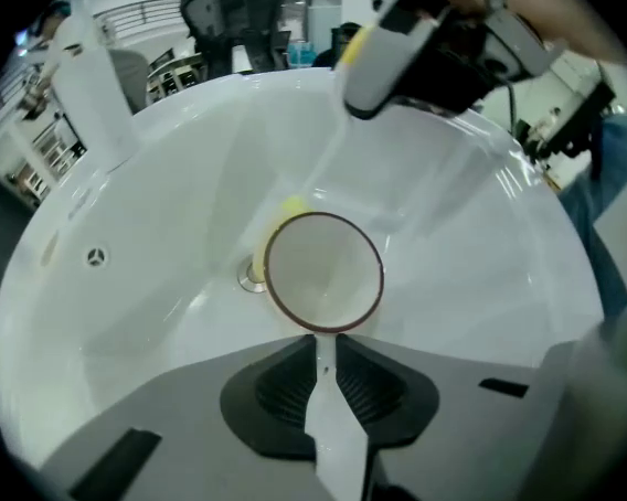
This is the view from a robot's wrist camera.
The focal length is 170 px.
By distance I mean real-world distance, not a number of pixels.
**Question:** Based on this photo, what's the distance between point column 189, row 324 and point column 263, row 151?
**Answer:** 0.264 meters.

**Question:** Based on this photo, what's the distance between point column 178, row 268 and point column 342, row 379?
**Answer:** 0.204 meters.

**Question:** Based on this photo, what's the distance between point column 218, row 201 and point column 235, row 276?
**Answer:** 0.102 meters.

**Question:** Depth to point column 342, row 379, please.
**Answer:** 0.090 meters.

